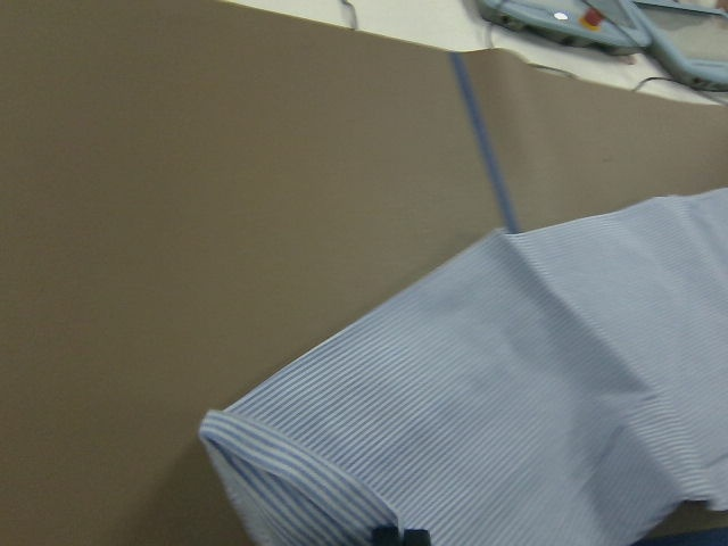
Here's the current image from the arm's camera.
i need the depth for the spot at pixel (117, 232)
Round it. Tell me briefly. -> About 26 centimeters.
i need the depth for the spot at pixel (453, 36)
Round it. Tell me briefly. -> About 72 centimeters.
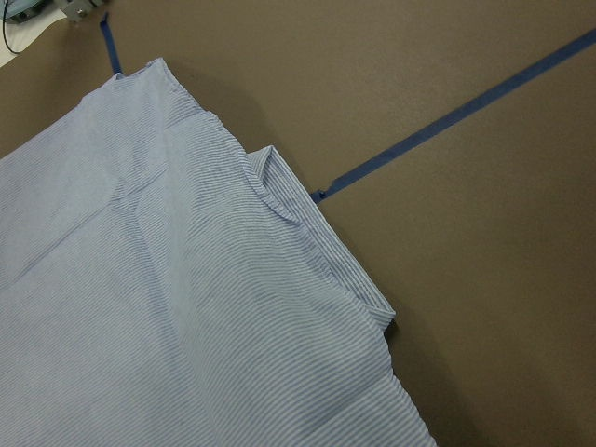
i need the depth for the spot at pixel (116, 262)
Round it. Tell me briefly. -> About 36 centimeters.
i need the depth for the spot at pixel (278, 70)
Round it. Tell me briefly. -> About 38 centimeters.
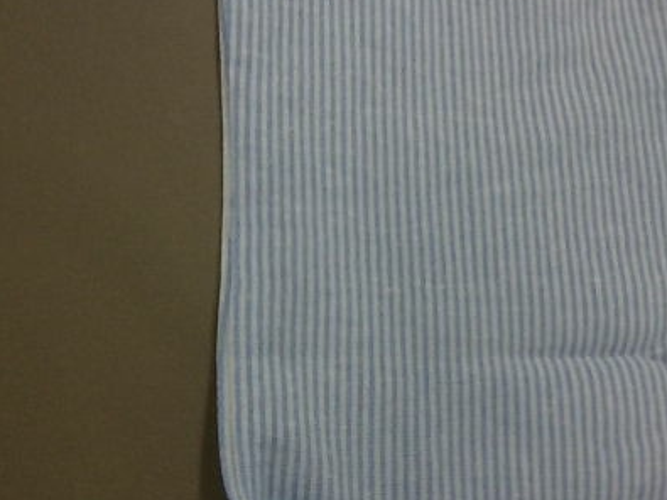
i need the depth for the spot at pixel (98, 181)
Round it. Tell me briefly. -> About 17 centimeters.
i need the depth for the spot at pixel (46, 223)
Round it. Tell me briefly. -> About 16 centimeters.
